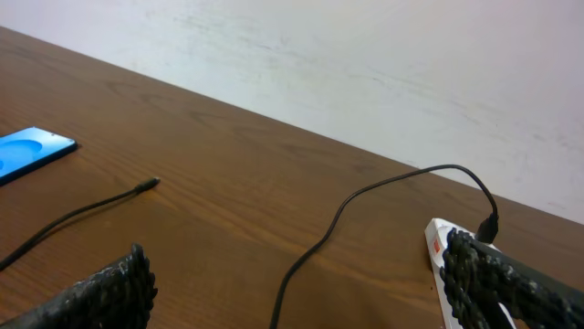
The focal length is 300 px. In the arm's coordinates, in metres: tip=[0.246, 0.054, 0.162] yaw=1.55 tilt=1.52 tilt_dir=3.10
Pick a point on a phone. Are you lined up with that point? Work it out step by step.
Phone: at (33, 146)
Going straight down, the gripper lands: below the image
Gap right in the image ≈ -0.291 m
Gap up in the image ≈ 0.262 m
Image right, in the arm's axes = (cos(yaw), sin(yaw)) = (cos(1.55), sin(1.55)) = (0.021, 1.000)
Image up, in the arm's axes = (-sin(yaw), cos(yaw)) = (-1.000, 0.021)
Move = gap right × image right + gap up × image up = -0.291 × (0.021, 1.000) + 0.262 × (-1.000, 0.021) = (-0.268, -0.285) m
New position = tip + move = (0.246, 0.054) + (-0.268, -0.285) = (-0.022, -0.231) m
Distance to move = √((-0.268)² + (-0.285)²) = 0.391 m
Lined up (within 0.02 m)? 0.391 ≥ 0.02, so no
